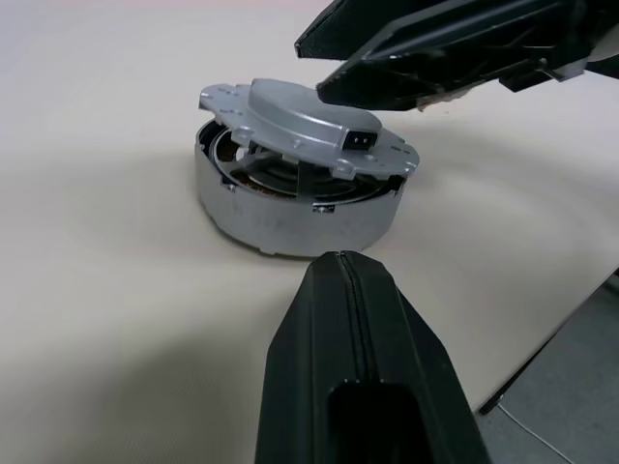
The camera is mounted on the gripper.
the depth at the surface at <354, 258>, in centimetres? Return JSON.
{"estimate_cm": 8.7}
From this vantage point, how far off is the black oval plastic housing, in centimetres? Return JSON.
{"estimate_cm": null}
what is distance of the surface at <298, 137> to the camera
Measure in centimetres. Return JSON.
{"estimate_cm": 12.8}
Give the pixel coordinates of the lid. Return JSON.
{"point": [308, 127]}
